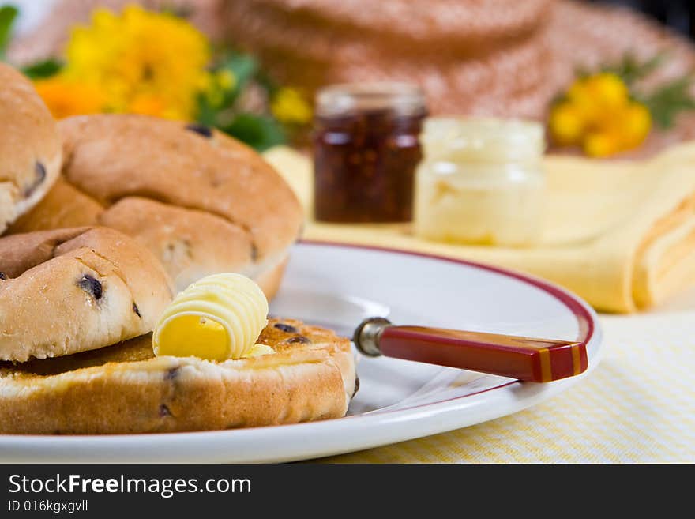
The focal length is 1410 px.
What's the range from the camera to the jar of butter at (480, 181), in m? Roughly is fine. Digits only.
0.55
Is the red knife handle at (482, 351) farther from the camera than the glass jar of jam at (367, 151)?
no
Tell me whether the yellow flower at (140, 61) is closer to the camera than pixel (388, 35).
yes
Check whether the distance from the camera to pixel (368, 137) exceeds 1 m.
no
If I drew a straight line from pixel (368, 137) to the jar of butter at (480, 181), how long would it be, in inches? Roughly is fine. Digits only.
2
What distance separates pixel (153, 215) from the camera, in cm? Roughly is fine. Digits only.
42
